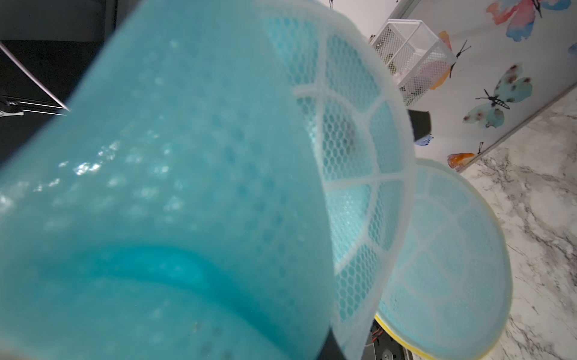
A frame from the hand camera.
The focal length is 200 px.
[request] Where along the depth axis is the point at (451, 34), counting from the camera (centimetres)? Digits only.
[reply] 47.5
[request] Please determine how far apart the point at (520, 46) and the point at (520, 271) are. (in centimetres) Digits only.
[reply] 46.6
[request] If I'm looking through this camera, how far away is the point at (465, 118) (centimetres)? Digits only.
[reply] 55.3
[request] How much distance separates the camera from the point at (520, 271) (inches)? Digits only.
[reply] 13.9
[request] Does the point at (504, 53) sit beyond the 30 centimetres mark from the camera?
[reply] Yes
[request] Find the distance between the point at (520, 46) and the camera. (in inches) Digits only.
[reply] 18.1
